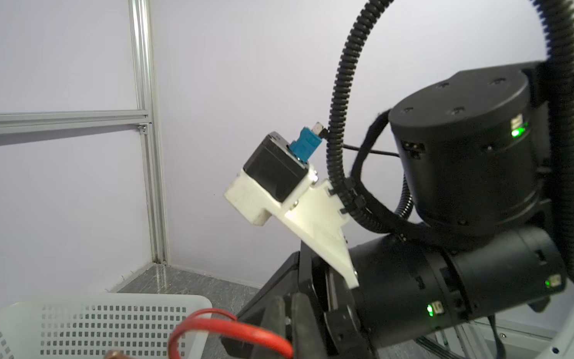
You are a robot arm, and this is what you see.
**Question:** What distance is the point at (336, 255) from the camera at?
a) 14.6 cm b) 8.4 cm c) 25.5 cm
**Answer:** a

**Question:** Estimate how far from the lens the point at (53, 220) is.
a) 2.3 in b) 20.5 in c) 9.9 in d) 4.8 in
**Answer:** b

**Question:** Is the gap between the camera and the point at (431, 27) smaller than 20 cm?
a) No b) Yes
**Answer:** a

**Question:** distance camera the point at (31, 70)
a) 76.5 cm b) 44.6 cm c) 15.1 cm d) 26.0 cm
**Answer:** b

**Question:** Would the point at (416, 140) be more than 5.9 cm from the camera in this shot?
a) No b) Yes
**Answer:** b

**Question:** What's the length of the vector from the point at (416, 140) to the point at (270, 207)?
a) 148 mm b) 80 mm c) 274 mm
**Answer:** b

